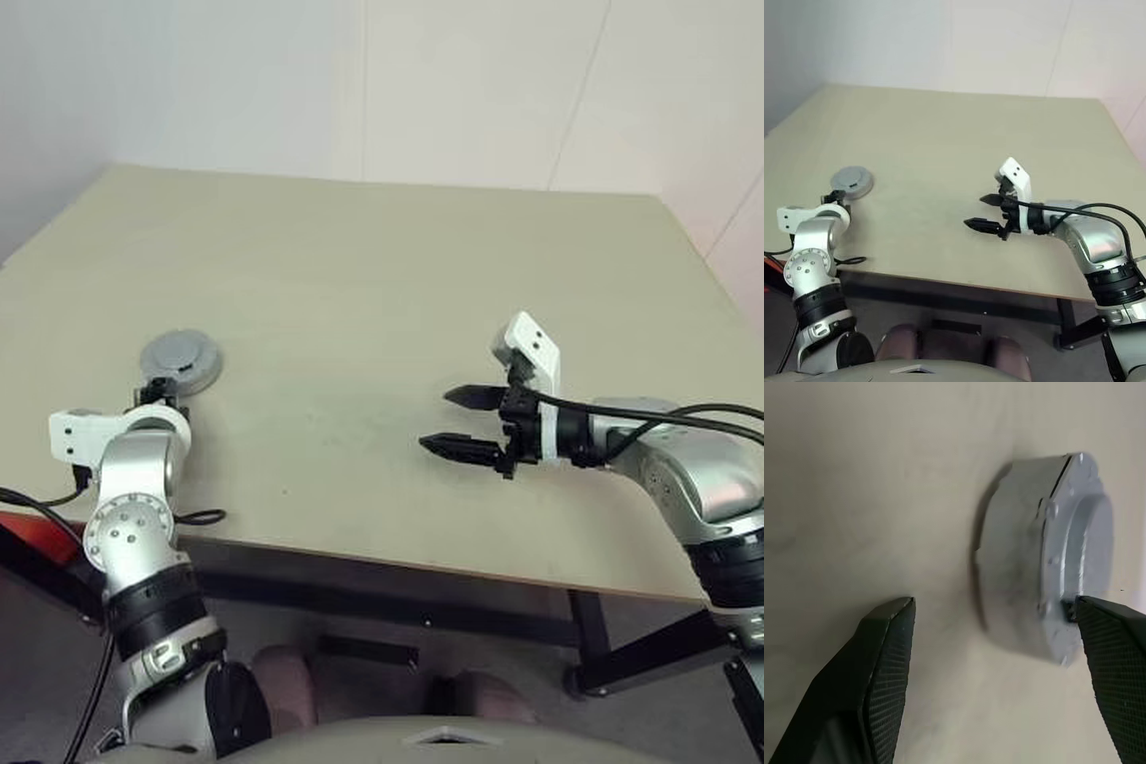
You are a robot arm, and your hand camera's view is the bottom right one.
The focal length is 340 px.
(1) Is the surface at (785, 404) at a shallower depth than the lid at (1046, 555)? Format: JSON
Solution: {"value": true}
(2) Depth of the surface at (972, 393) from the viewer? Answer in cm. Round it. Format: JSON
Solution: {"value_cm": 12}
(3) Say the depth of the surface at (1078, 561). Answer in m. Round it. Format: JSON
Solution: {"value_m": 0.11}
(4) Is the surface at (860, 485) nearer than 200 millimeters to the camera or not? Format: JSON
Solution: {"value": true}
